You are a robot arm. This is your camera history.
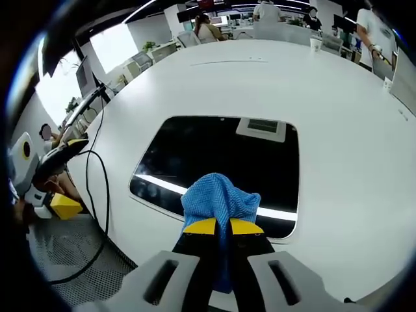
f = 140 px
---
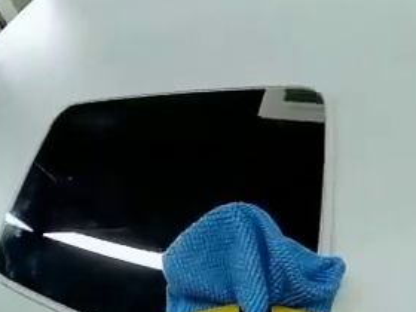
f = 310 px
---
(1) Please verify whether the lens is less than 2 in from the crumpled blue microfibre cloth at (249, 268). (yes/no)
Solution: No.
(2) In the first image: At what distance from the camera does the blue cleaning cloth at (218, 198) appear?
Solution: I'd estimate 4.3 in.
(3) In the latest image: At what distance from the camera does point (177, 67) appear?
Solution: 10.2 in or so.
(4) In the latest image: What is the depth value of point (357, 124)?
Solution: Depth: 6.8 in.
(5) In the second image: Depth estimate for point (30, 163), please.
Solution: Point (30, 163) sits about 9.9 in away.
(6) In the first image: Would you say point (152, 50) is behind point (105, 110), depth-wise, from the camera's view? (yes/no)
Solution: Yes.
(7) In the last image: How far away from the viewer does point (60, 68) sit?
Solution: The camera is 13.6 in from point (60, 68).
